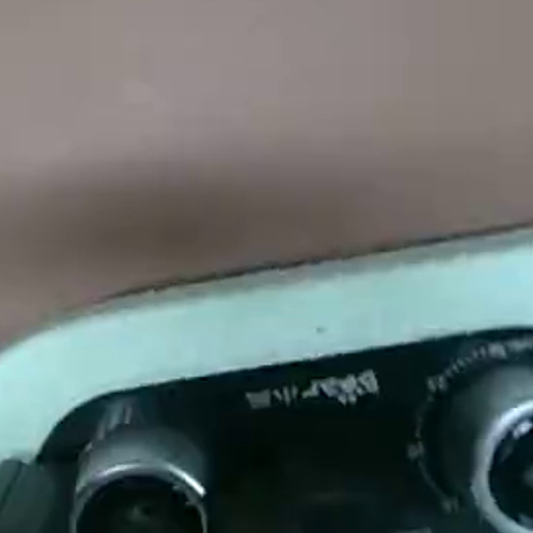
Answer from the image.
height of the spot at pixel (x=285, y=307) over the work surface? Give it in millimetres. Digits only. 55
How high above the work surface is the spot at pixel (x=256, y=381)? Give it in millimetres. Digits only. 55
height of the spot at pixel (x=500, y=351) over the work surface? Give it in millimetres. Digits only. 56
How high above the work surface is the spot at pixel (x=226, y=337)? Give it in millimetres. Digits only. 55
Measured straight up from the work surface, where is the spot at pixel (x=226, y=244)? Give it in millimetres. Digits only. 0
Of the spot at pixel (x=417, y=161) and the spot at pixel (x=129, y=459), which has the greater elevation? spot at pixel (x=129, y=459)
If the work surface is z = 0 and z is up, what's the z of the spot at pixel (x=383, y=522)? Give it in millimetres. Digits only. 55
